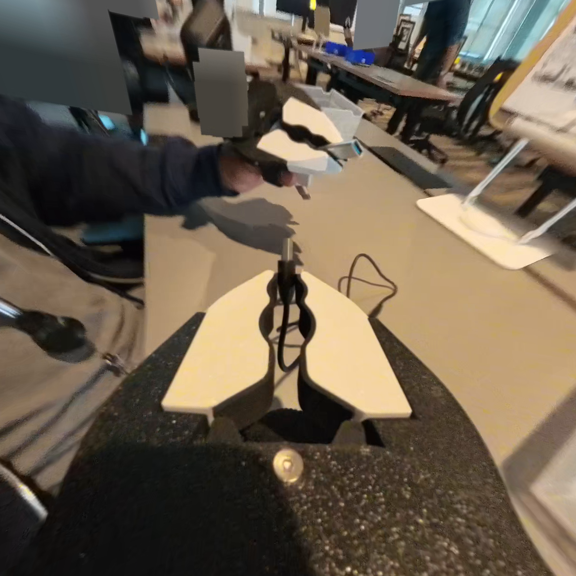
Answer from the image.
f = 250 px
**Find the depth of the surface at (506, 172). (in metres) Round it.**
3.28

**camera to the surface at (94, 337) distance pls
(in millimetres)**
256

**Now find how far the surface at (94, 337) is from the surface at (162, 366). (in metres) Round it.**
0.25

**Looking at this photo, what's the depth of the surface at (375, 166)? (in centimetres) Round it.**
65

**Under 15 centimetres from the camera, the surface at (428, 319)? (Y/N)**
N

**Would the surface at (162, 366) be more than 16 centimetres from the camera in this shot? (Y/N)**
N

